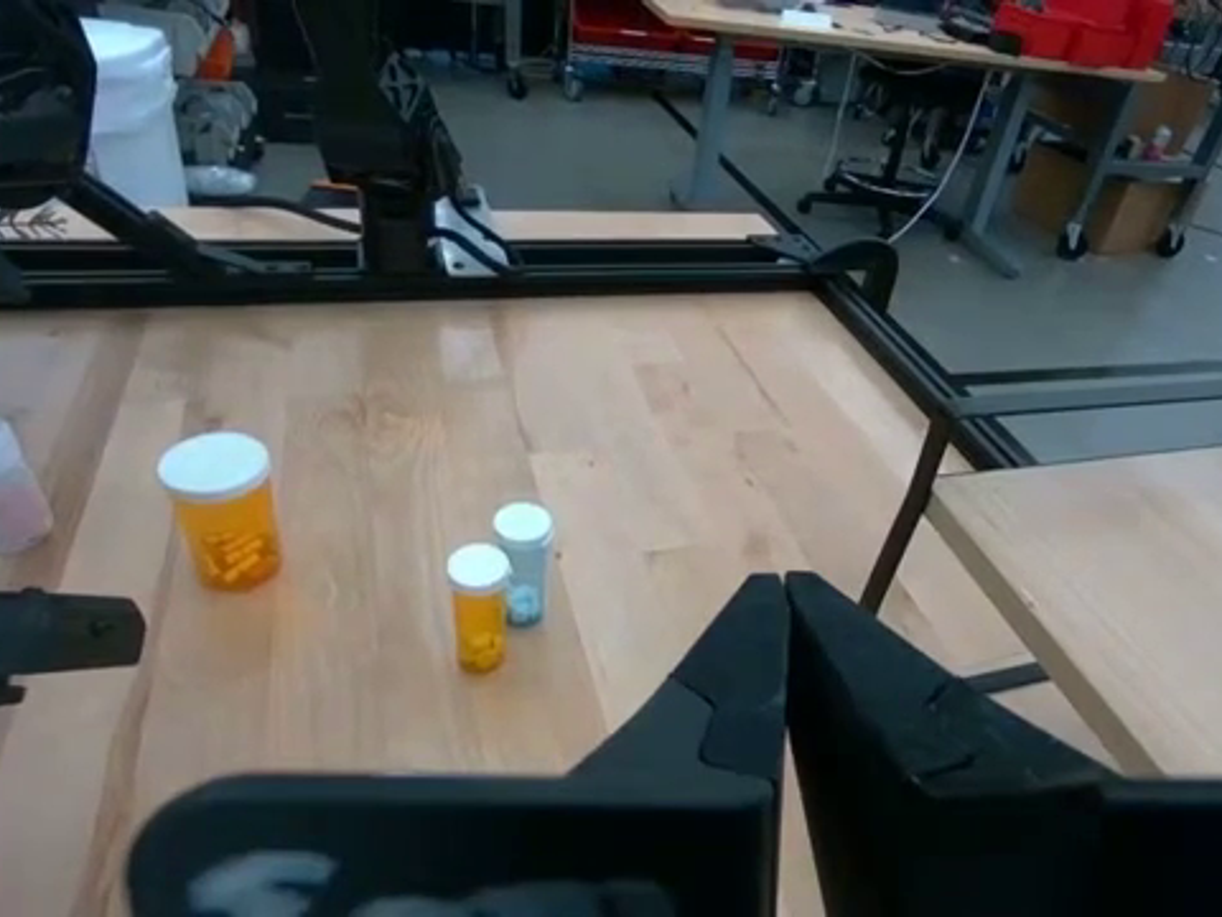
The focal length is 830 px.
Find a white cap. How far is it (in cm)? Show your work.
Position in the image: (212, 467)
Edge pixels: (159, 466), (268, 466)
Size in pixels = 268 - 159 = 109 px
Actual size ≈ 4.6 cm
Distance from the camera = focal length * actual size / size in pixels = 830 * 4.6 / 109 = 35.0 cm
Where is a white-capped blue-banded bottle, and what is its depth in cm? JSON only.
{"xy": [523, 523], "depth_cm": 37.7}
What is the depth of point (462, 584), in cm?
34.7
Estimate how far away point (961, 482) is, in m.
0.304
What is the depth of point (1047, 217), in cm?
352.7
